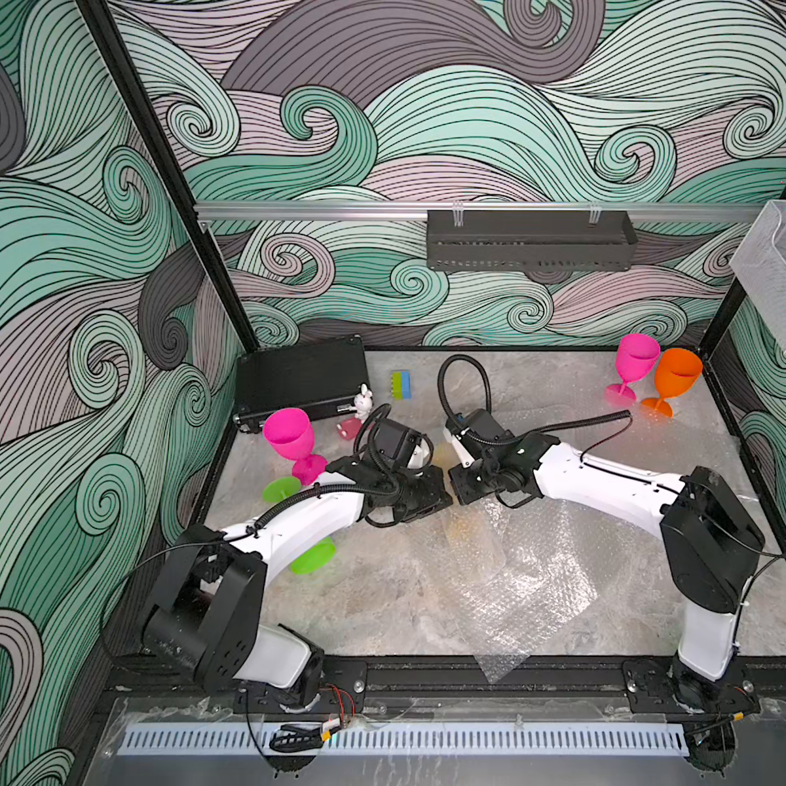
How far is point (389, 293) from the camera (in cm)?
116.5
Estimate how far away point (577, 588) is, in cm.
81.9
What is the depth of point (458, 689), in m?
0.76
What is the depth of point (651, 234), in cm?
103.7
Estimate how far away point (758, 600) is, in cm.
84.3
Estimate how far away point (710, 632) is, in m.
0.57
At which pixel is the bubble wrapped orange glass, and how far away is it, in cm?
(678, 370), 99.4 cm
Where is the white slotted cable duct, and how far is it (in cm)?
(658, 737), 70.8 cm
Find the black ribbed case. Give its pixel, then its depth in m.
(324, 374), 1.197 m
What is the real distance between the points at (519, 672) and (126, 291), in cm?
90.6
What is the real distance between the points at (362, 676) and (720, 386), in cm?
105.7
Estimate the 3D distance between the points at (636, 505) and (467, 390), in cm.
65.8
